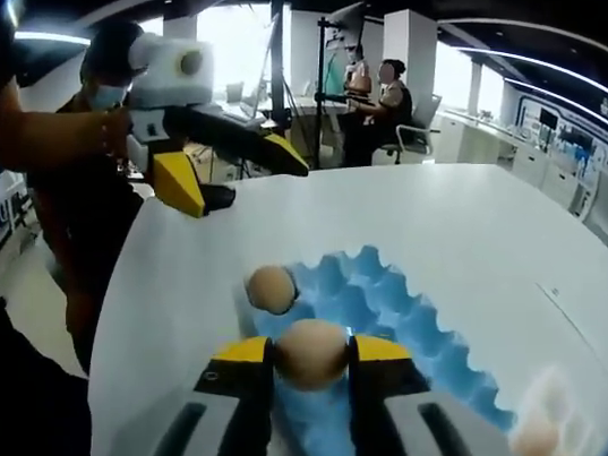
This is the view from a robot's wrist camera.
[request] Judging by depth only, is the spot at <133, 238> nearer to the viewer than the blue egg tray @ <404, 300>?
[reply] no
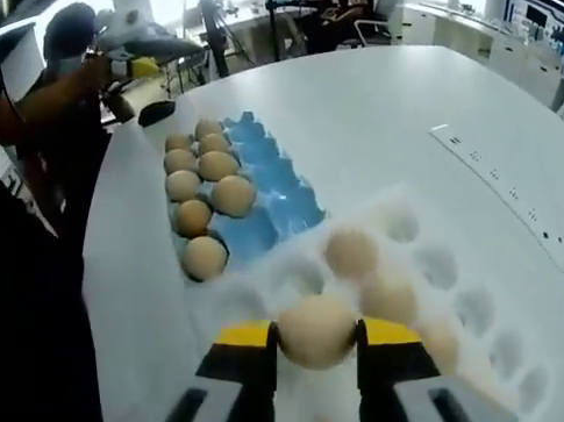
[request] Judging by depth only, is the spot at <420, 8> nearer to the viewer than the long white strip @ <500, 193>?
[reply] no
